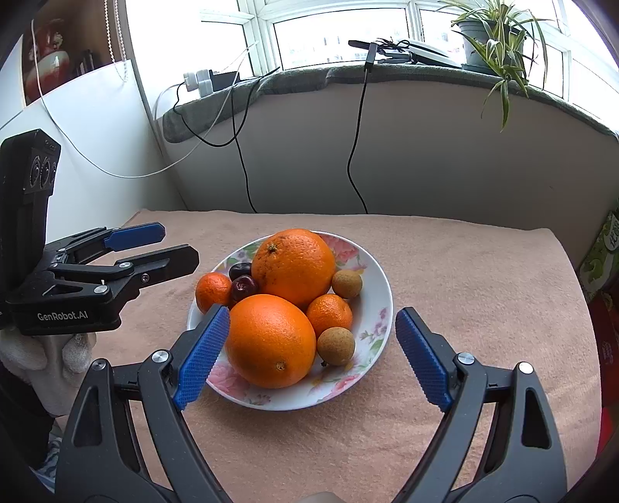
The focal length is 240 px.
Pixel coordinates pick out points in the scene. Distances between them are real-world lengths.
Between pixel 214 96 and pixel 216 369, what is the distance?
0.47 meters

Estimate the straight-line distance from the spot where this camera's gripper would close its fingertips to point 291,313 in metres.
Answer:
0.02

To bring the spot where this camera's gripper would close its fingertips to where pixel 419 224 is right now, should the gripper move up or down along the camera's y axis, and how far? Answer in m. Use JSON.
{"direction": "up", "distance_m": 0.062}

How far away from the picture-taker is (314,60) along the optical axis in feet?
2.99

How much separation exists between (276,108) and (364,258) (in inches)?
12.44

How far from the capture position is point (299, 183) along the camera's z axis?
45.9 centimetres

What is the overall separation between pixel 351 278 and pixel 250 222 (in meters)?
0.21

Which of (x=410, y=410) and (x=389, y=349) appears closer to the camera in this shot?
(x=410, y=410)

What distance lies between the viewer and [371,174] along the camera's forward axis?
40.5cm

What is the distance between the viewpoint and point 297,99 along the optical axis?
350 millimetres

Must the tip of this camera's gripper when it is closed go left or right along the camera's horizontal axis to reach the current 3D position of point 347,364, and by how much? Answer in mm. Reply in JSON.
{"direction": "right", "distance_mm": 25}

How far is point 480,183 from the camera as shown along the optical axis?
0.34m

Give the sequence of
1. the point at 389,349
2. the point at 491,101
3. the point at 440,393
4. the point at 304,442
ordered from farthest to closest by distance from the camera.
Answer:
the point at 491,101 → the point at 389,349 → the point at 304,442 → the point at 440,393

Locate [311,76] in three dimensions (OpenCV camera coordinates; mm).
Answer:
(1, -275, 320)

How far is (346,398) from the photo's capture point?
0.489 feet

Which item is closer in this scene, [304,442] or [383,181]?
[304,442]

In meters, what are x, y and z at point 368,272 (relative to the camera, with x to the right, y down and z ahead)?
(0.050, 0.025, 0.203)

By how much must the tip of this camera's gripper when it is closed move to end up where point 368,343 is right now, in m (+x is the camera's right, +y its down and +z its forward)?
(0.041, 0.034, 0.028)

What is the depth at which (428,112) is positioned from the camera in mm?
302

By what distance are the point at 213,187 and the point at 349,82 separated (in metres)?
0.39

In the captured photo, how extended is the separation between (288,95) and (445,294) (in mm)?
377

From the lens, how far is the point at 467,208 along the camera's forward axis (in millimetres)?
385

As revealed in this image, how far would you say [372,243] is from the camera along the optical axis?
0.27 m

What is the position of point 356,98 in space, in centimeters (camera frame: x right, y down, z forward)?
(7.4, -23.4, 32.5)

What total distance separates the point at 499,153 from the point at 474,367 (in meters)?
0.41

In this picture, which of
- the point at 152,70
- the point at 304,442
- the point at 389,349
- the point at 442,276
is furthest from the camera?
the point at 152,70

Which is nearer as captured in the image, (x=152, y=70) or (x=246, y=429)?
(x=246, y=429)
